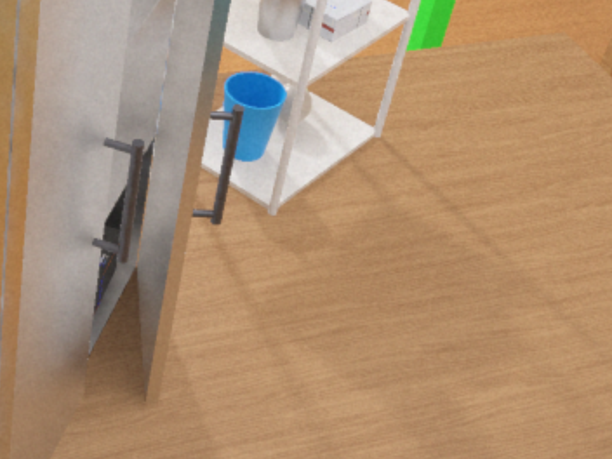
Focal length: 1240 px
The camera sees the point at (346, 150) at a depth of 174 centimetres.
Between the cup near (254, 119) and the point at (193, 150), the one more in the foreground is the point at (193, 150).
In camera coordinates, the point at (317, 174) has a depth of 169 centimetres.
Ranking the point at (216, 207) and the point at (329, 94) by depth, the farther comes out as the point at (329, 94).
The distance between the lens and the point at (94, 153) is 105 centimetres.
